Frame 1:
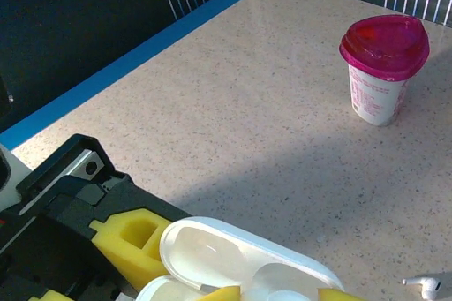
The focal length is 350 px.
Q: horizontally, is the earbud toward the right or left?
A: right
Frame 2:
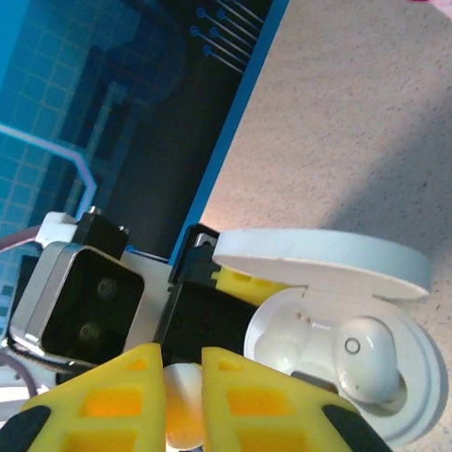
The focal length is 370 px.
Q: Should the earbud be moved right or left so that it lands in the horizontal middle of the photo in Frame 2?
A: left
